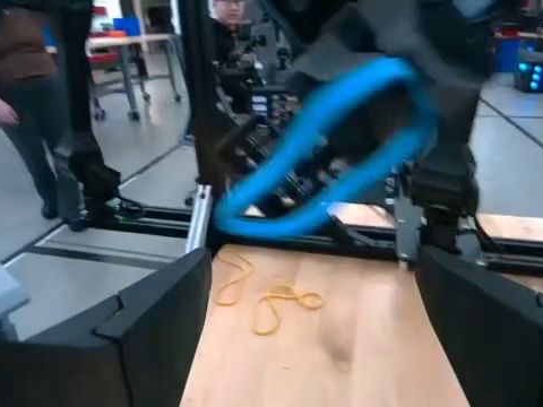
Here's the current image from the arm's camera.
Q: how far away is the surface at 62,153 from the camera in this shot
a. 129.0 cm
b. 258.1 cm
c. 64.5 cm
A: c. 64.5 cm
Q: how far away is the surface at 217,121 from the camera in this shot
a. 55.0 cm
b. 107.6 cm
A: a. 55.0 cm
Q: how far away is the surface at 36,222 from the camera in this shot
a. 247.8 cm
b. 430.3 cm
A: a. 247.8 cm
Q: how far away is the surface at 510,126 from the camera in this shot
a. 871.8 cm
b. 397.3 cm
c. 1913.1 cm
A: b. 397.3 cm
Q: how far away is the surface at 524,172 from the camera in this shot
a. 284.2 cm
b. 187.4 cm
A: a. 284.2 cm
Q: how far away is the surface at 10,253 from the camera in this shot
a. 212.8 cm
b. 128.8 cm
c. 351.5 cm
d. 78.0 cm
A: a. 212.8 cm
